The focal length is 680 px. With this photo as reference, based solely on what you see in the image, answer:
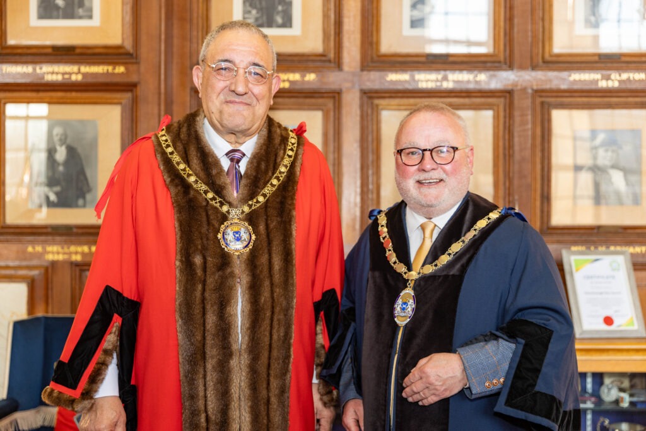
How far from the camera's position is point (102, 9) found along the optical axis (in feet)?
11.9

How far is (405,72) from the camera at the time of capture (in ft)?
12.0

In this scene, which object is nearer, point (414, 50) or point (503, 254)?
point (503, 254)

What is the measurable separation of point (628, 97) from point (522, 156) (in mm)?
652

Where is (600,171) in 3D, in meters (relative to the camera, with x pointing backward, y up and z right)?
(-3.65, 0.24, 1.48)

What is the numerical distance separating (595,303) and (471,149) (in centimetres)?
154

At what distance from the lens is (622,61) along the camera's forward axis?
3611 mm

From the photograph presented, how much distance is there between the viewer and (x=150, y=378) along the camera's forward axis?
2316 mm

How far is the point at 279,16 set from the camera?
3613mm

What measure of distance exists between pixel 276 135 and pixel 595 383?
1.98 metres

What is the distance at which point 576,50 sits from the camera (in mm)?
3623

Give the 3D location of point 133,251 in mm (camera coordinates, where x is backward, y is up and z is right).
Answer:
(-2365, -124, -655)

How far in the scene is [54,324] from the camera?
3.30 meters

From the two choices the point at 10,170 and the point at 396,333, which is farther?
the point at 10,170

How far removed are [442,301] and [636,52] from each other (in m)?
2.23

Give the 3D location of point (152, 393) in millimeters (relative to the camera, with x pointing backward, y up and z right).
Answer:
(-2309, -600, -573)

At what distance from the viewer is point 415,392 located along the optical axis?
211 centimetres

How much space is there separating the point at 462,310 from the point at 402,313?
0.19 meters

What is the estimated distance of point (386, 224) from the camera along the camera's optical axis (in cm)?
247

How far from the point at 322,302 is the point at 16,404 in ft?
5.16

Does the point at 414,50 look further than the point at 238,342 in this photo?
Yes
